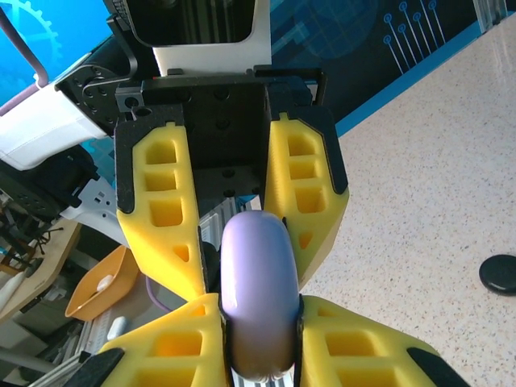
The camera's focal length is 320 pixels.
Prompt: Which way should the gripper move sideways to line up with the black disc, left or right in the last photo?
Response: right

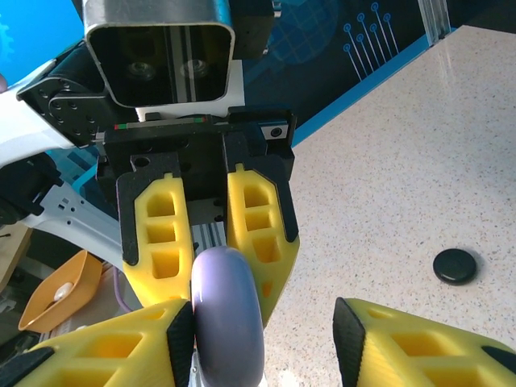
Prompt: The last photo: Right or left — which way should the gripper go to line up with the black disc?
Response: right

